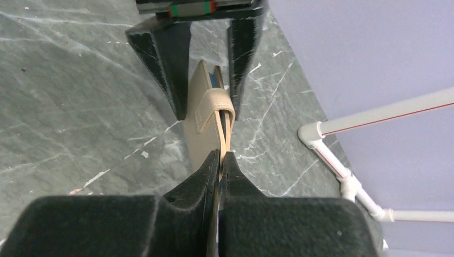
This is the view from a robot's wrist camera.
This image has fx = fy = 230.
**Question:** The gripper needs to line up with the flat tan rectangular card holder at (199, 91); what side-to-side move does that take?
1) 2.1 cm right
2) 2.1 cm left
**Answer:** 2

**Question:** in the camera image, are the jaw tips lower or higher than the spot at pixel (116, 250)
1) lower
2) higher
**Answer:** 2

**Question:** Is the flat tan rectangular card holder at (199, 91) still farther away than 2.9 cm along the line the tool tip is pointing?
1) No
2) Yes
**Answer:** 2

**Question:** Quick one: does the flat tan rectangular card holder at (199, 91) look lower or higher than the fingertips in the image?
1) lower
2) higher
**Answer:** 2

